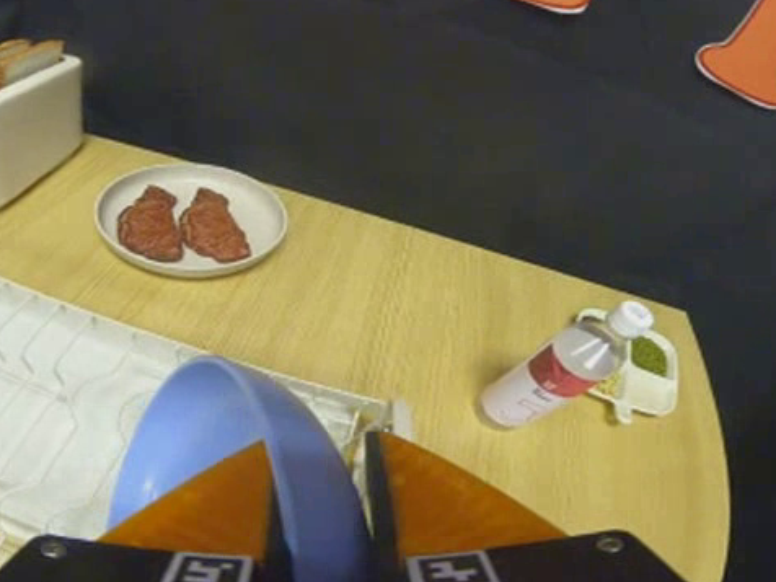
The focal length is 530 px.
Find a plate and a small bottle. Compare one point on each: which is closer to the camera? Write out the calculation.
Plate: pixel (181, 176), depth ≈ 58.5 cm
Small bottle: pixel (573, 364), depth ≈ 36.4 cm
Compare the depths: 36.4 < 58.5
Closer to the camera: small bottle
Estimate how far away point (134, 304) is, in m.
0.457
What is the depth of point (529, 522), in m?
0.089
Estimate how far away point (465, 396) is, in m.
0.474
